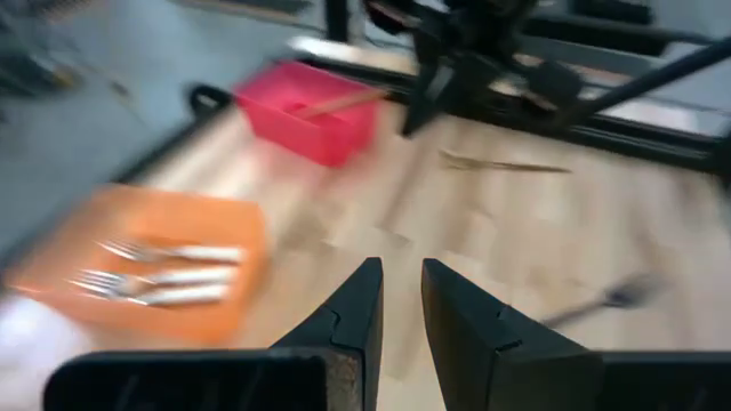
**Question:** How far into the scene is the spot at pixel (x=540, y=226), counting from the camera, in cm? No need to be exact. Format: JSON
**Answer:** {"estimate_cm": 45}

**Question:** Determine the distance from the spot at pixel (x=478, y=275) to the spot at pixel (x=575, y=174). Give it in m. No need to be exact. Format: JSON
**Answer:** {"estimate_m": 0.24}

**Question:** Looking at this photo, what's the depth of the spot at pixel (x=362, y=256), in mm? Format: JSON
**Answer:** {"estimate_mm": 409}

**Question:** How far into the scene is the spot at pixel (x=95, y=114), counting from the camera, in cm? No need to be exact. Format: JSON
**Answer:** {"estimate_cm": 209}

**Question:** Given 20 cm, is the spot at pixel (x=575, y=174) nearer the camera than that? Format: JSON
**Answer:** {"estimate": false}

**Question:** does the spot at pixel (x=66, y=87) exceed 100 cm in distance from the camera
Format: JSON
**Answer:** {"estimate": true}

